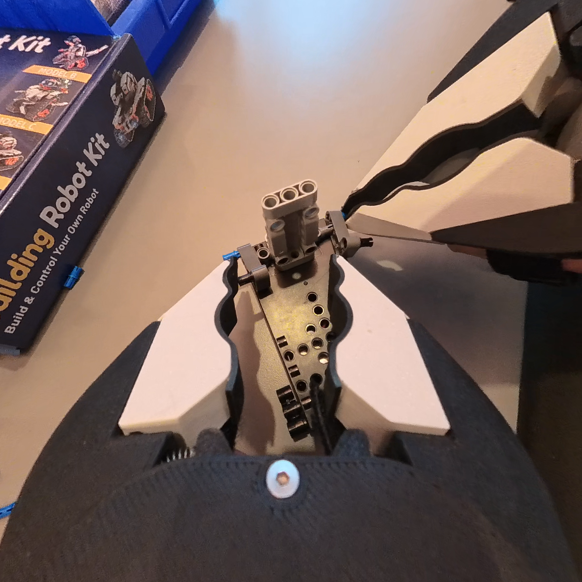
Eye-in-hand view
The direct distance between the dark blue kit box at <47, 161> and the grey three-hole beam at <290, 221> works out to 0.153 metres.
Of the two, the grey three-hole beam at <290, 221> and the dark blue kit box at <47, 161>, the farther is the dark blue kit box.
From the lens, the spot at pixel <366, 126> is about 0.225 metres away.
The camera is separated from the spot at pixel <302, 186> by 0.111 metres.
The camera is separated from the spot at pixel <55, 112> by 0.165 metres.
The distance from the camera to the spot at pixel <93, 157> comes out to 0.184 metres.
The distance from the camera to the spot at pixel <184, 309> is 0.096 metres.
